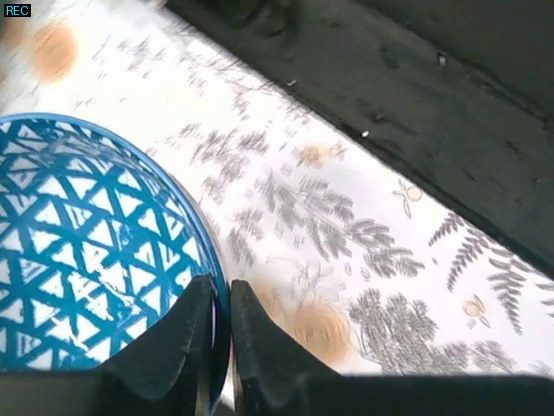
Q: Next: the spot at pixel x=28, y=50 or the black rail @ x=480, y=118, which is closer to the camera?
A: the black rail @ x=480, y=118
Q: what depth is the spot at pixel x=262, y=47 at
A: 30.2 centimetres
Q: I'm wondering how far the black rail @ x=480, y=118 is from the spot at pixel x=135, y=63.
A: 21.4 centimetres
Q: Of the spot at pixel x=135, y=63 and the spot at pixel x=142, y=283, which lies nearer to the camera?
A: the spot at pixel x=142, y=283
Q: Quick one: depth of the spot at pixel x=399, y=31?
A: 28.9 centimetres
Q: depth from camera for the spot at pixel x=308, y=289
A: 29.7 centimetres
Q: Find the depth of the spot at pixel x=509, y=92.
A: 28.0 centimetres
